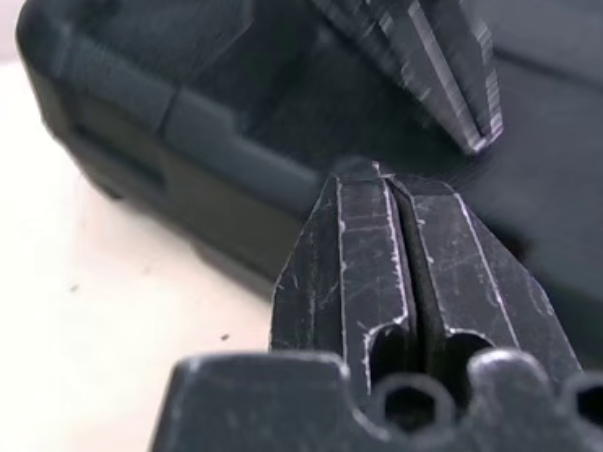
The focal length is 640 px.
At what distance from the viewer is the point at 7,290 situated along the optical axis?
0.19 m

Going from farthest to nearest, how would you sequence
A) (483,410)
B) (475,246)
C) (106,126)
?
(106,126) → (475,246) → (483,410)

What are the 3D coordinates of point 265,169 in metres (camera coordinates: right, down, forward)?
(-0.007, -0.012, 0.132)

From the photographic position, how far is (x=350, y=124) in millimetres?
136

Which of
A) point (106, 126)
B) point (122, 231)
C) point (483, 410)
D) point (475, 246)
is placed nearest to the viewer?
point (483, 410)

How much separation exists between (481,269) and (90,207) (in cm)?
15.5

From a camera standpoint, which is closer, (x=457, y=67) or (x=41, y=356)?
(x=457, y=67)

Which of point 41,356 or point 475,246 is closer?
point 475,246

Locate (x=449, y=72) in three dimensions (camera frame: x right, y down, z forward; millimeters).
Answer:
(29, -30, 122)

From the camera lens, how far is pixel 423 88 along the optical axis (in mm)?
120

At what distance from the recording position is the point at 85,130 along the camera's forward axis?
16.5 cm

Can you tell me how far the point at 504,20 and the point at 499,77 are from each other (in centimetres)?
2.0

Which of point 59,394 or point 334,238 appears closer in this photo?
point 334,238

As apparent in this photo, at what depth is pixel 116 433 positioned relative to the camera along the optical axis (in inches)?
6.43

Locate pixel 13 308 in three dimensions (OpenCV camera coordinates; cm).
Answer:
(-7.9, 2.2, 18.3)

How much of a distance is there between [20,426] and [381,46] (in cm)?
12.7

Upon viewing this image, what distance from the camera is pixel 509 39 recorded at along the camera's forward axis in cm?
14.7

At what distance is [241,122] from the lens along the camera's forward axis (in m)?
0.14

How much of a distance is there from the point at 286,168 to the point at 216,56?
0.04m

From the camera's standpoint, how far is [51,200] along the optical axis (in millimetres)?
202

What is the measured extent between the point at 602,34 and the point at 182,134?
0.331 feet

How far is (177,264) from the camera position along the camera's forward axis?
0.19 metres

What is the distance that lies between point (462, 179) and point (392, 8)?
0.119 ft
